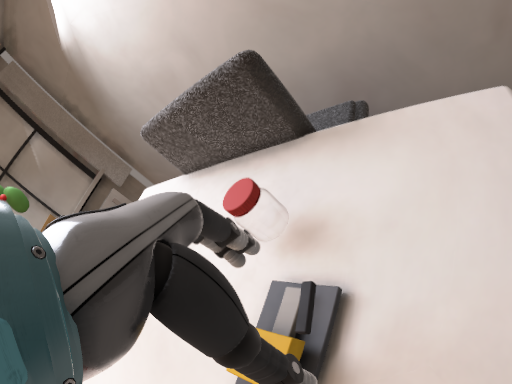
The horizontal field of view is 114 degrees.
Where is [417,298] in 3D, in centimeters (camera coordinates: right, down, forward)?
(16.6, 11.0, 21.2)

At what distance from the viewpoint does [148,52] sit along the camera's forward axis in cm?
122.8

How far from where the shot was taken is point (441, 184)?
0.264 m

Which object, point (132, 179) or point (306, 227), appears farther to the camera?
point (132, 179)

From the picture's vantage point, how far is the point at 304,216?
390 millimetres

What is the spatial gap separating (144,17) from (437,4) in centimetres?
133.5

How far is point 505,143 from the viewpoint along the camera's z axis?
0.716 ft

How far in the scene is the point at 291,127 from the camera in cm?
51.7

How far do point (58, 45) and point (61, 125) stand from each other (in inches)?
31.02

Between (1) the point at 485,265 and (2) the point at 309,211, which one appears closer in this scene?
(1) the point at 485,265

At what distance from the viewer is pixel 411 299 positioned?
216 mm

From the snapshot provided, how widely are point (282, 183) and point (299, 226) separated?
0.378 ft

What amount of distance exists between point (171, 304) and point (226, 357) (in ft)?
0.108

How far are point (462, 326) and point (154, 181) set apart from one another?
2809mm

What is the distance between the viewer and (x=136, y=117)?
1.782m

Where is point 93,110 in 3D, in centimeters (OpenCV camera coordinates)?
(-143.7, -72.1, 187.8)

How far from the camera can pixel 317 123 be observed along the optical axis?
3.126 feet

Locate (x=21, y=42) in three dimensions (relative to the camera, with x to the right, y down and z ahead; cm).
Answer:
(-208.5, -132.9, 131.2)

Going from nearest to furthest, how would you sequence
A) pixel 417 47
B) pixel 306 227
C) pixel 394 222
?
pixel 394 222 → pixel 306 227 → pixel 417 47

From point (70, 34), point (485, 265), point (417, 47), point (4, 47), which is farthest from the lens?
point (4, 47)

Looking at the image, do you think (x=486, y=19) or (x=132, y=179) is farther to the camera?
(x=132, y=179)

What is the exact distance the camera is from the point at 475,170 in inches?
9.35

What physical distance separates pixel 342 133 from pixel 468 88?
2.986 ft
